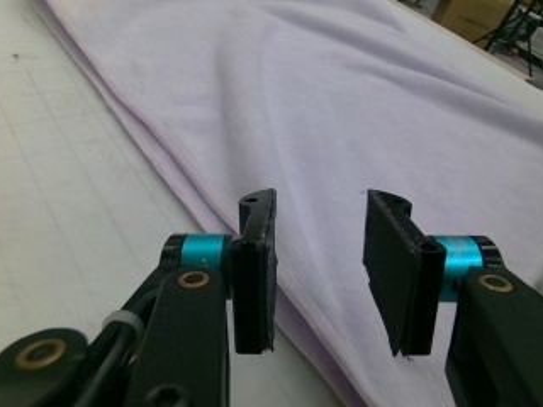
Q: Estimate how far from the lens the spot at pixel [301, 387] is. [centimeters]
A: 12.8 cm.
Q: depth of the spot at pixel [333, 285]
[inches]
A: 6.3 in.
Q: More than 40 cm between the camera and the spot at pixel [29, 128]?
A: No.
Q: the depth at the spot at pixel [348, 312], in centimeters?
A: 14.8 cm.
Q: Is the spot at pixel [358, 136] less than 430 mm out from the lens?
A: Yes.
